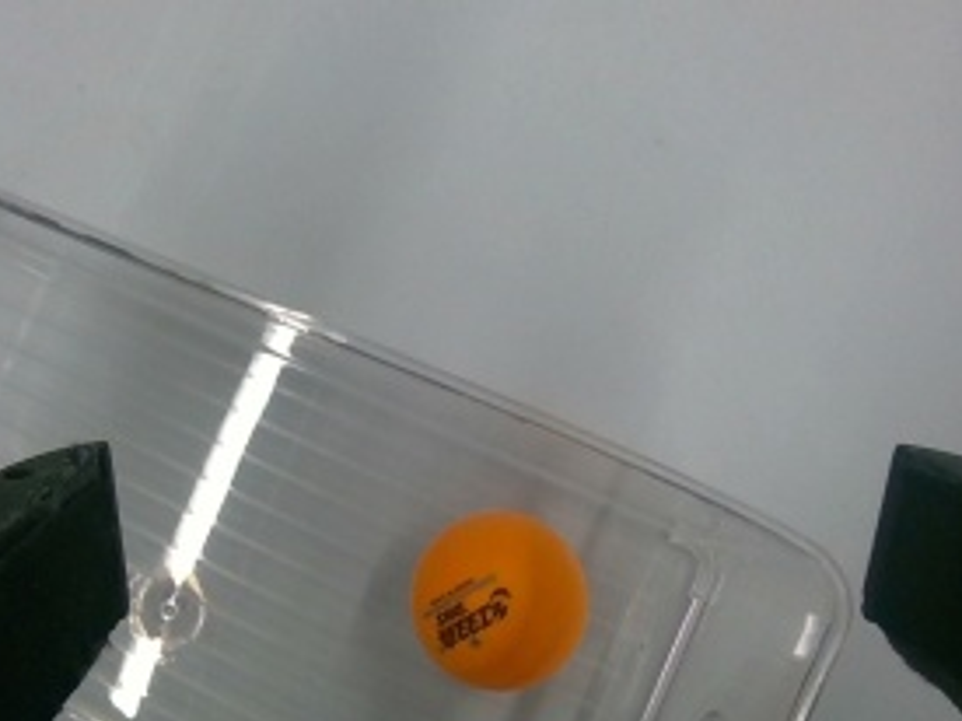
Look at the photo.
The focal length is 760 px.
need width of the orange ball @ (501, 582)
Report lengths in cm. A rough figure will do.
Answer: 4
How much distance separates the camera from the orange ball @ (501, 582) in cm? A rough figure will do.
Answer: 16
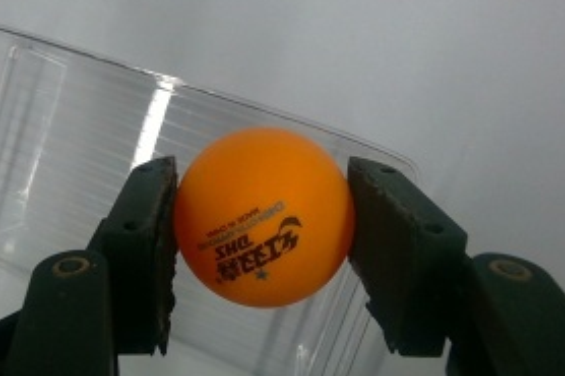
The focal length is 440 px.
How much distance separates the camera from the orange ball @ (263, 214) in cm? A rough figure will do.
Answer: 7
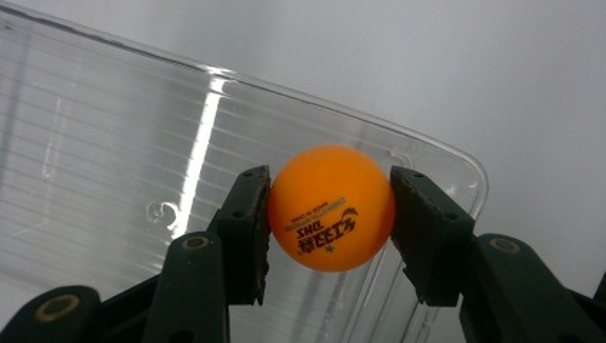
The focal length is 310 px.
How much distance separates the camera from the orange ball @ (330, 206) in cm? A rough figure will do.
Answer: 7
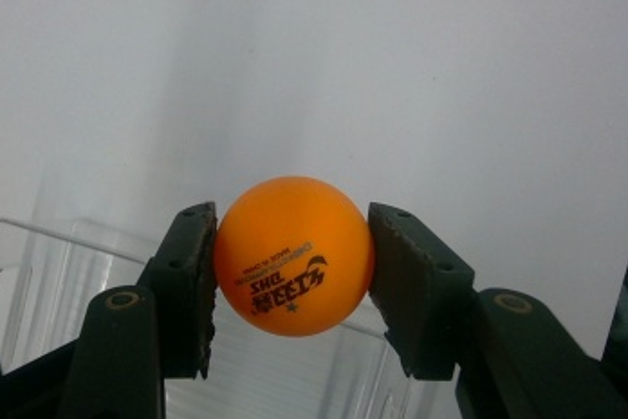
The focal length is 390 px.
How much distance separates the camera from the orange ball @ (293, 253) in cm? A rough figure will do.
Answer: 7
